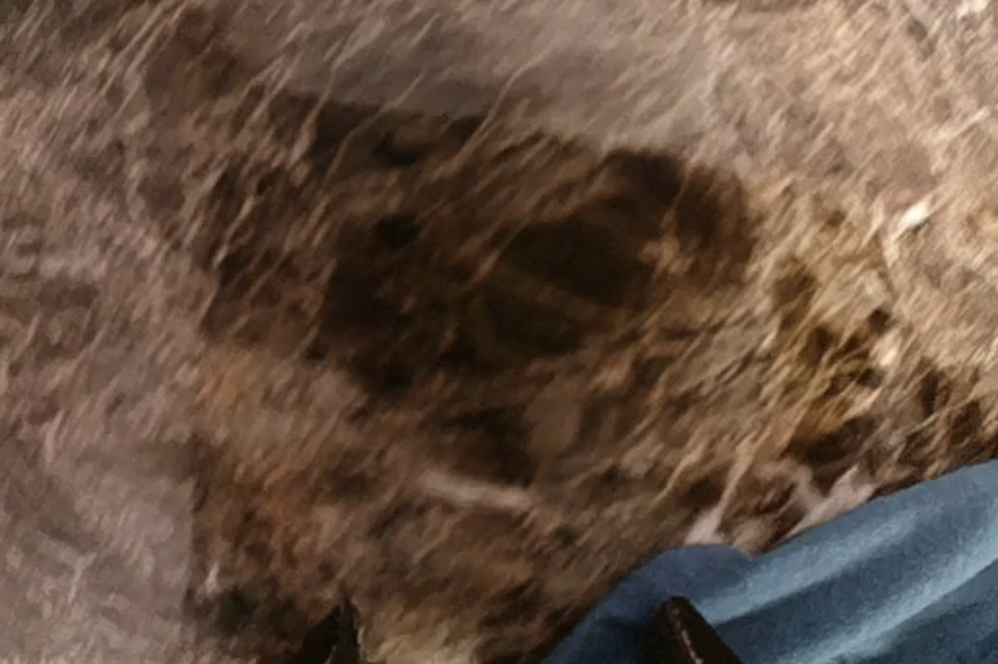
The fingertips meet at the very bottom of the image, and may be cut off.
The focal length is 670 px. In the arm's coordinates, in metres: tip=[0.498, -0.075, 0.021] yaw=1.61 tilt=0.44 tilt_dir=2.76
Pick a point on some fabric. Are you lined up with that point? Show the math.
Fabric: pixel (952, 612)
Spot straight below the gripper: (502, 613)
Offset right in the picture ≈ 0.090 m
Offset up in the picture ≈ -0.016 m
Picture right, in the arm's axes = (cos(yaw), sin(yaw)) = (cos(1.61), sin(1.61)) = (-0.039, 0.999)
Picture up, in the arm's axes = (-sin(yaw), cos(yaw)) = (-0.999, -0.039)
Move = offset right * picture right + offset up * picture up = 0.090 * (-0.039, 0.999) + (-0.016) * (-0.999, -0.039) = (0.012, 0.091) m
Goal = tip + move = (0.498, -0.075) + (0.012, 0.091) = (0.510, 0.016) m
Length of the move = sqrt(0.012^2 + 0.091^2) = 0.092 m
Lined up (within 0.02 m)? 0.092 >= 0.02, so no
